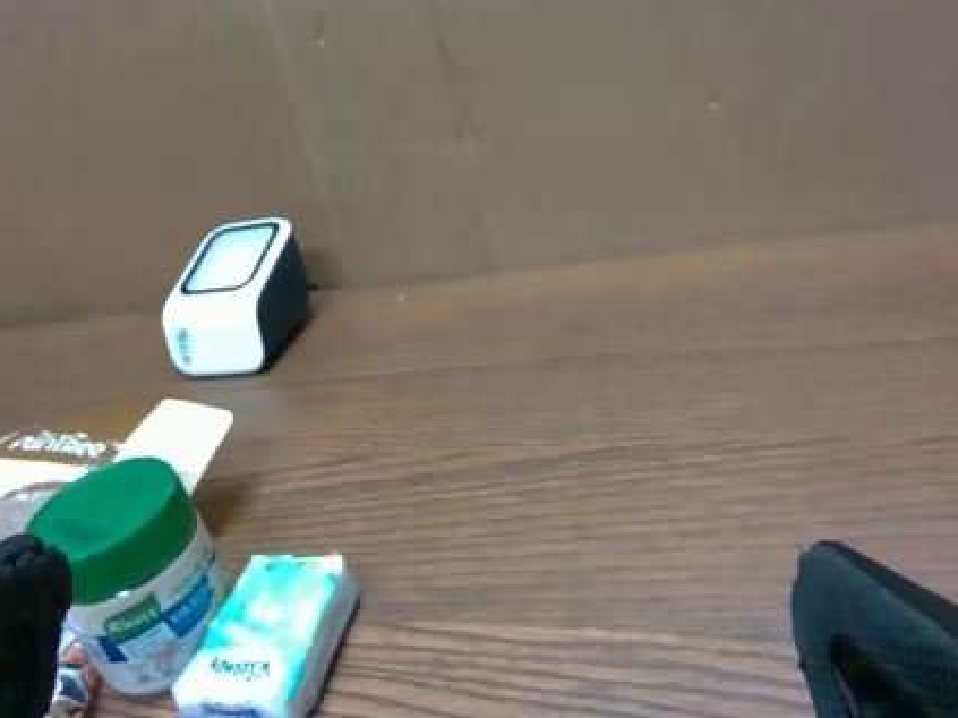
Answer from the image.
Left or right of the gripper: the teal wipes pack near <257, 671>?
Left.
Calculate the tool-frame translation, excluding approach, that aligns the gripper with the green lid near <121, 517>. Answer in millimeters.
135 millimeters to the left; 134 millimeters down.
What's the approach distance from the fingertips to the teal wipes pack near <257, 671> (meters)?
0.129 meters.
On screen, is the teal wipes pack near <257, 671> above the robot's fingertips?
No.
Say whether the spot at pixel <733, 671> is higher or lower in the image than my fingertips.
Lower.
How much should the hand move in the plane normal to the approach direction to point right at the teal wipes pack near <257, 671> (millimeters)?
74 millimeters to the left; 177 millimeters down.
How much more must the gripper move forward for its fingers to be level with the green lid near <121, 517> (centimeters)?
16.7 centimeters.
